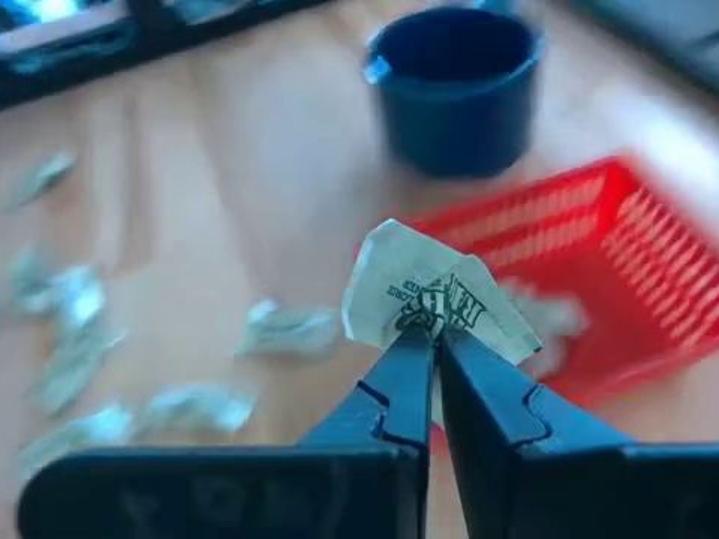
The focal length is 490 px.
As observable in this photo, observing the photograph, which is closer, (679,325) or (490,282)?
(490,282)

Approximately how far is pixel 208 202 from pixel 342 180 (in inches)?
3.90

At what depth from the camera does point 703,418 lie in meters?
0.214

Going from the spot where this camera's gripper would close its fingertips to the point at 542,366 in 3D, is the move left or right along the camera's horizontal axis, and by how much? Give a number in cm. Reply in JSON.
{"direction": "right", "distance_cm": 7.3}

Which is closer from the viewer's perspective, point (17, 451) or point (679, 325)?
point (679, 325)

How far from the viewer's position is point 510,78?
0.838 feet

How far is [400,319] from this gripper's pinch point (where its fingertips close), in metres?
0.012

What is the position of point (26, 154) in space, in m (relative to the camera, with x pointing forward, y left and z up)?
(0.447, 0.290, 0.100)

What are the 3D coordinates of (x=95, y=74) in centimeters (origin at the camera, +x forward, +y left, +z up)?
(50.9, 26.5, 19.7)

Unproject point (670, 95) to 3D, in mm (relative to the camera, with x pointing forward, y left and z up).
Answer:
(347, -234, 132)

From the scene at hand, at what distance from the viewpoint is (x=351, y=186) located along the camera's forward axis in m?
0.348

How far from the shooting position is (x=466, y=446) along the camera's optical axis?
82 millimetres

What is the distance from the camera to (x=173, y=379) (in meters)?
0.281

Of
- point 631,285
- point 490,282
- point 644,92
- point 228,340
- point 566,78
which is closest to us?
point 490,282

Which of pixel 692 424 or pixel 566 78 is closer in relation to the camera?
pixel 692 424

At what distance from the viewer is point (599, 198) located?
259 millimetres

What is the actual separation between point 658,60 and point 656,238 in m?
0.220

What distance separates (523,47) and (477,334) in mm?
246

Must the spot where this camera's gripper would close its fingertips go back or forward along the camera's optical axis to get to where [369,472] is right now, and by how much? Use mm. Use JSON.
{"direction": "back", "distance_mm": 74}

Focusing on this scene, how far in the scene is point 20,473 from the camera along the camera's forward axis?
262 mm

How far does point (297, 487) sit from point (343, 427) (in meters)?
0.029

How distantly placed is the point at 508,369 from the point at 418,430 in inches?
1.01

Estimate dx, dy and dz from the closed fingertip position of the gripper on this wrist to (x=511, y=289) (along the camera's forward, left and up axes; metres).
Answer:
(0.162, -0.067, 0.007)

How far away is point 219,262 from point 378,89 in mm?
150

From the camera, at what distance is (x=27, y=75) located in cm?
48.9

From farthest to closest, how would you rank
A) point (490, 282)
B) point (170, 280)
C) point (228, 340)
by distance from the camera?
point (170, 280) → point (228, 340) → point (490, 282)

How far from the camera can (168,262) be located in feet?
1.101
